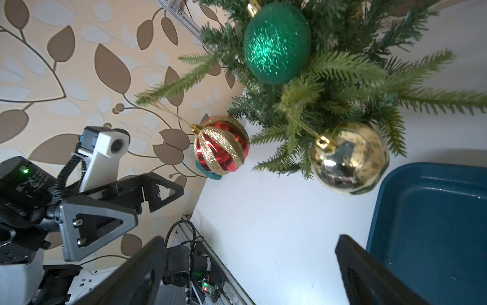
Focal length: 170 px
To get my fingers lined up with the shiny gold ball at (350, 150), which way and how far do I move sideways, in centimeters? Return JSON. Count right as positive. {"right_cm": 7.6}
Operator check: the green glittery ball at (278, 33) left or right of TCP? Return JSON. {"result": "right"}
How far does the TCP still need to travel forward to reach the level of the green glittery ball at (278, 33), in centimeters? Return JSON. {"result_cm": 8.9}
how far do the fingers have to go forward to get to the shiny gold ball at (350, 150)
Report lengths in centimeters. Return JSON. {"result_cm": 5.1}
